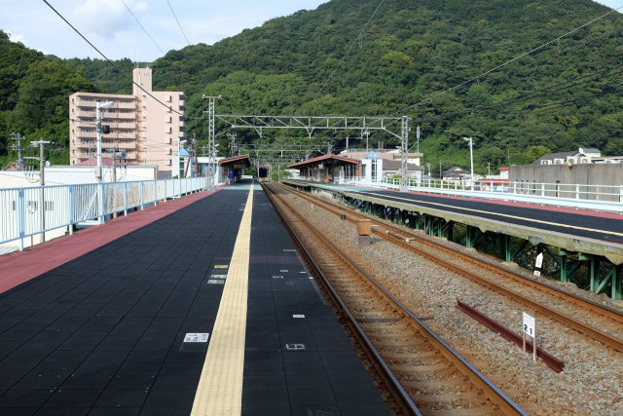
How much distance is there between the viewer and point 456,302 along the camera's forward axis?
29.1ft

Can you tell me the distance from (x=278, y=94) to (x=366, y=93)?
38.2ft

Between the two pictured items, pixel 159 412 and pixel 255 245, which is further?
pixel 255 245

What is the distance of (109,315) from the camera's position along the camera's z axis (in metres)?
6.59

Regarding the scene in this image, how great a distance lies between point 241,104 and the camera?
6788cm

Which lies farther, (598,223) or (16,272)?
(598,223)

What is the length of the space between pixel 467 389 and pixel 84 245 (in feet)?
33.1

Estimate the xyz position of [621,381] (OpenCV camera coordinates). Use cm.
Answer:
(324, 181, 556)

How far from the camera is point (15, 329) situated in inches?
231

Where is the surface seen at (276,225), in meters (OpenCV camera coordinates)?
(-1.20, 0.61, 18.42)

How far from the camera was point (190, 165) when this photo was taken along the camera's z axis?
59156 mm

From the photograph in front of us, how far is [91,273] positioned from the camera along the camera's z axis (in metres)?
9.12

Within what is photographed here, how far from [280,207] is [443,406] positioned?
1033 inches

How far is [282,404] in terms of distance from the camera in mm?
4195

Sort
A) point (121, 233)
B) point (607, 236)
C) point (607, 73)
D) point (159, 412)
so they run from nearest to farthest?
point (159, 412), point (607, 236), point (121, 233), point (607, 73)

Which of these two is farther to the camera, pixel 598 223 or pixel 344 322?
pixel 598 223

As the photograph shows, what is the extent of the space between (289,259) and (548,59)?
205 feet

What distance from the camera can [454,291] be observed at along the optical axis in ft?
31.7

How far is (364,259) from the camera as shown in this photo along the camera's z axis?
43.8 ft

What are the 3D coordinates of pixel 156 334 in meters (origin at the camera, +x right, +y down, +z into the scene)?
(-1.71, 1.39, 5.85)

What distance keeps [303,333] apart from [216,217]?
590 inches

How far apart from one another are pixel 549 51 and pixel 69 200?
6560 cm

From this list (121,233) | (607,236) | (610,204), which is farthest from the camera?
(610,204)
